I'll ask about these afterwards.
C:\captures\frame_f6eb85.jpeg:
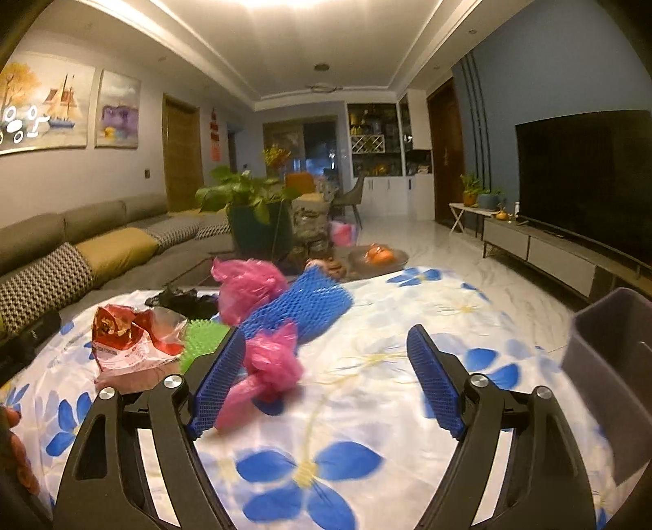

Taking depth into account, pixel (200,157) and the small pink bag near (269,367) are 13 ft apart.
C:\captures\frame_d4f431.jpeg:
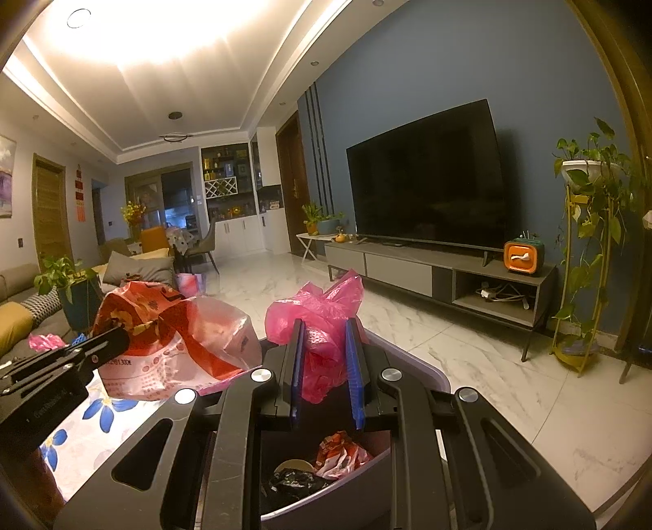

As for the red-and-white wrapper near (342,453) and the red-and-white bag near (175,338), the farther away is the red-and-white wrapper.
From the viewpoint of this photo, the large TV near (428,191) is 5 ft away.
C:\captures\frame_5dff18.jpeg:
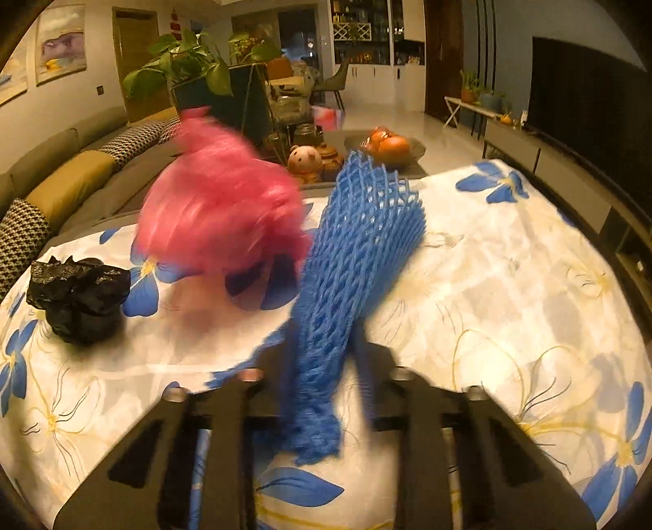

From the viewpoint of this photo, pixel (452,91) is 8 ft away.
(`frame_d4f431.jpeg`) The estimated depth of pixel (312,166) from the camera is 11 ft.
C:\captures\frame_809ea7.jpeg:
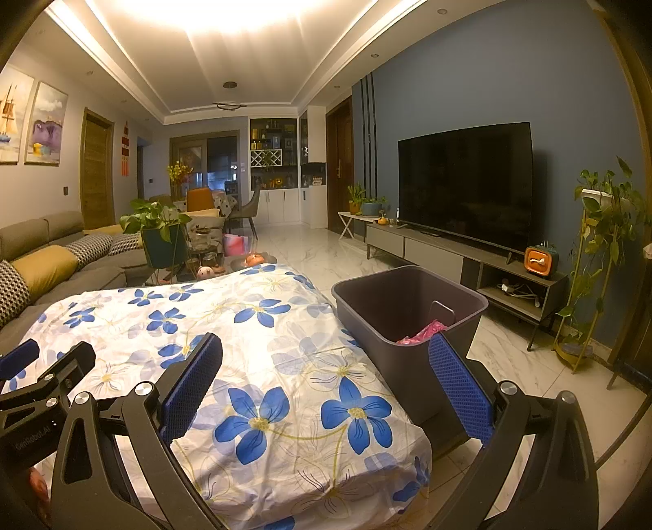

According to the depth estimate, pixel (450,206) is 6 ft from the camera.
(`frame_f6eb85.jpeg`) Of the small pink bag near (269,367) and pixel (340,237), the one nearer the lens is the small pink bag near (269,367).
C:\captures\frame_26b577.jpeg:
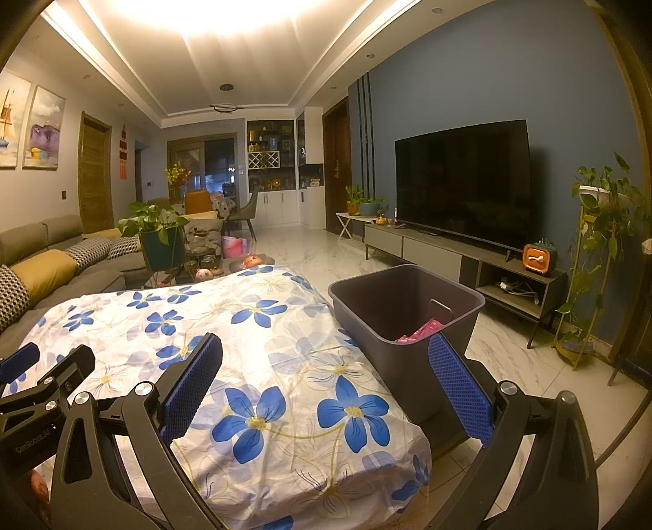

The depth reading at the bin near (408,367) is 1 ft.
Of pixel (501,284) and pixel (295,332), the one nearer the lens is pixel (295,332).
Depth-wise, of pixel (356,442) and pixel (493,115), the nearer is pixel (356,442).
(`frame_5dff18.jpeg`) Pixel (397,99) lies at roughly 12 ft from the camera.
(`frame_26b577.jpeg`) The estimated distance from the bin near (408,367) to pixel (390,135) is 9 ft.
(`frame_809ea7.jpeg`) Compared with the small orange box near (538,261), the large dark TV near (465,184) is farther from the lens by 2 ft.
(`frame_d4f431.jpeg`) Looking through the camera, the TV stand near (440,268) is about 4 ft away.
